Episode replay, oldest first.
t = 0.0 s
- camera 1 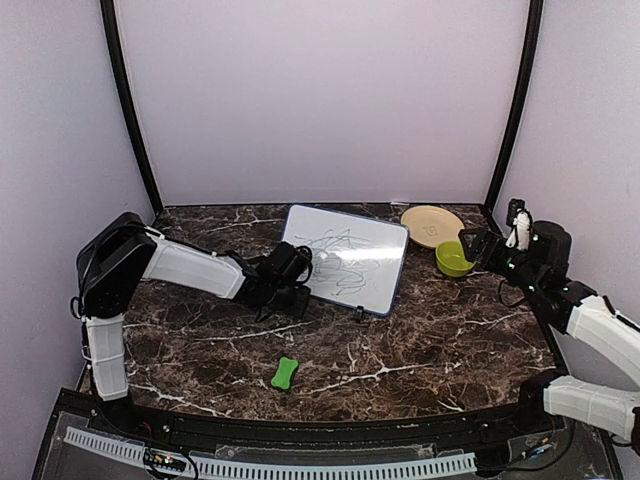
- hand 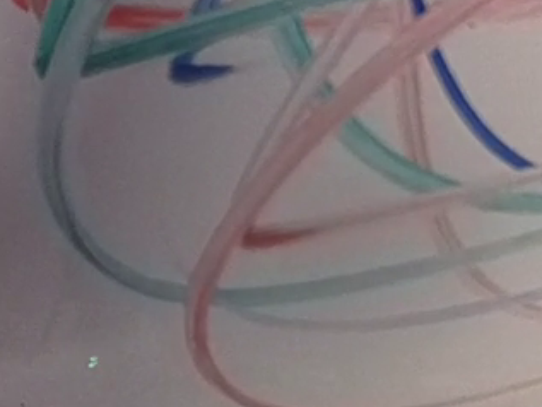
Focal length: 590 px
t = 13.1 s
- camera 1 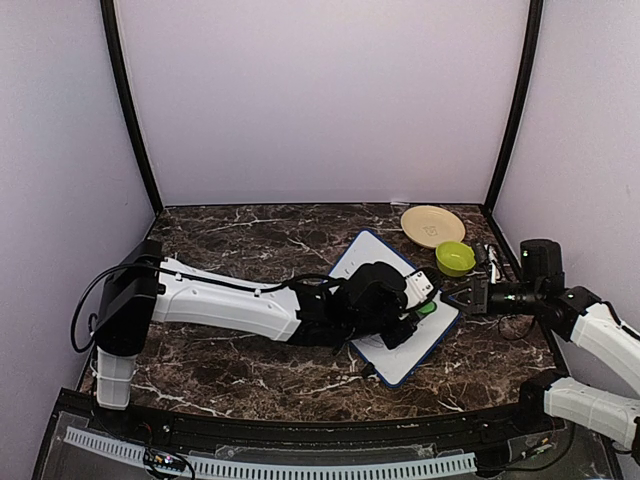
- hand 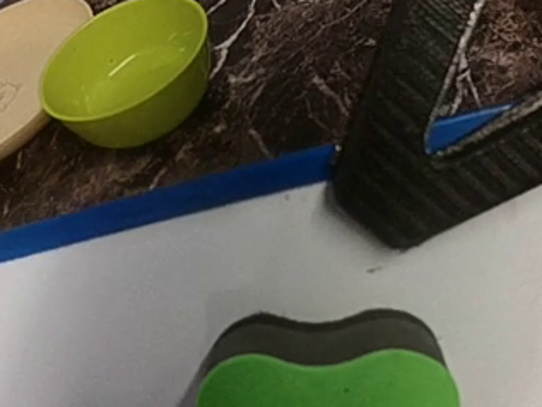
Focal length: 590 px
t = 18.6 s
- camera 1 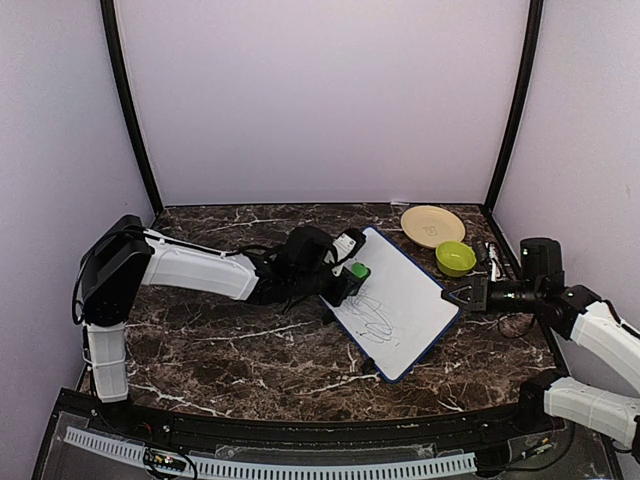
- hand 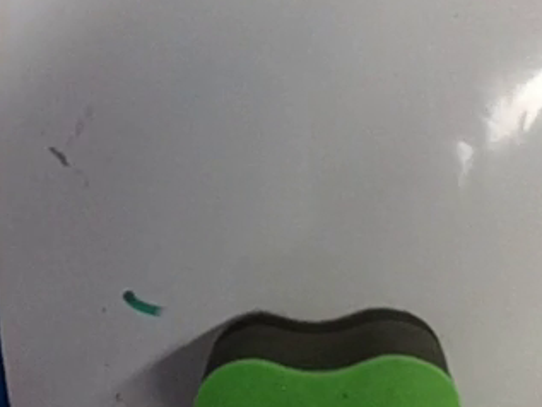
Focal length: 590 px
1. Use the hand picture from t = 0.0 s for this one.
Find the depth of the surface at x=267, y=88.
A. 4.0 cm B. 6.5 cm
B.
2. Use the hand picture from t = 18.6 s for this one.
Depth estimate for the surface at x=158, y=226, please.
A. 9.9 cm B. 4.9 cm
A.
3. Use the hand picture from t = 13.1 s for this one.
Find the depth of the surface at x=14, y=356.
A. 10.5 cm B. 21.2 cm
A.
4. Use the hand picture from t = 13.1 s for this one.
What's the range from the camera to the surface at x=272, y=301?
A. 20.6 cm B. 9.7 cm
B.
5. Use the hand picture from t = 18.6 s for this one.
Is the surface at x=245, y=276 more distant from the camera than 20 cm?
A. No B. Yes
A.
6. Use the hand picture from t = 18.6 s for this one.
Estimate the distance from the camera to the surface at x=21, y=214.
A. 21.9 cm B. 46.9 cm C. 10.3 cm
C.
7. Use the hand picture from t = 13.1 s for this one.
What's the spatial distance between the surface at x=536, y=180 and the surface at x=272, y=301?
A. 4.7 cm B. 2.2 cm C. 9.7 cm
A.
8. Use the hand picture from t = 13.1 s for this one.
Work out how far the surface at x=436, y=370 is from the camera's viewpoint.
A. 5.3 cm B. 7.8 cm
B.
